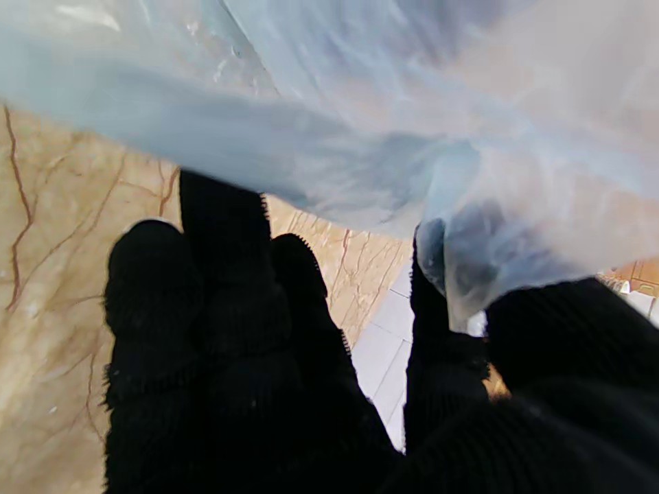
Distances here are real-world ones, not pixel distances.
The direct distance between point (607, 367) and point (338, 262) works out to 278mm.
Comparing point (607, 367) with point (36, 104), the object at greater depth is point (36, 104).
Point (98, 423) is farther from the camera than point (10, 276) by 53mm.
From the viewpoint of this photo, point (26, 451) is 162mm away.
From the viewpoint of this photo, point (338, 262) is 332mm away.
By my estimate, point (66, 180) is 138mm from the camera.
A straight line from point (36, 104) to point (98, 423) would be 151mm long.
